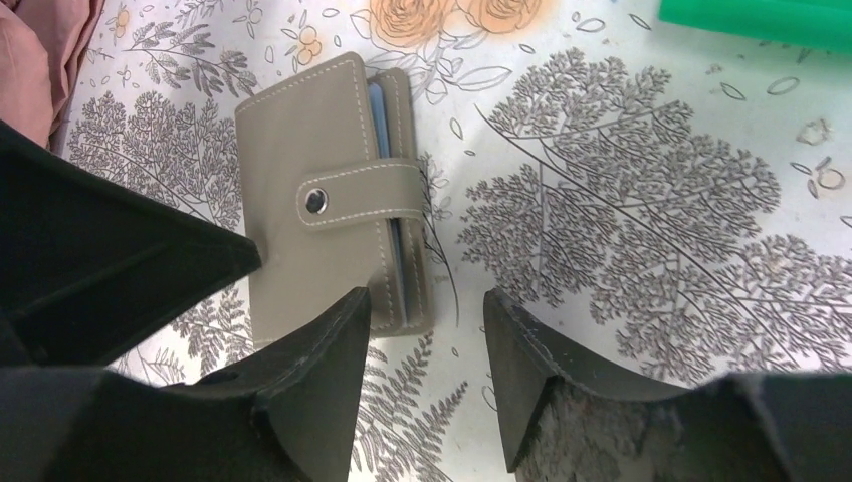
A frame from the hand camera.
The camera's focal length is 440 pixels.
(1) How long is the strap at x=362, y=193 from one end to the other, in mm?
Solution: About 47 millimetres
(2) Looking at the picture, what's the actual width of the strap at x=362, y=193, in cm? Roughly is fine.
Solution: About 2 centimetres
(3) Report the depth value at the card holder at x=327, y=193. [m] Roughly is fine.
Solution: About 0.16 metres
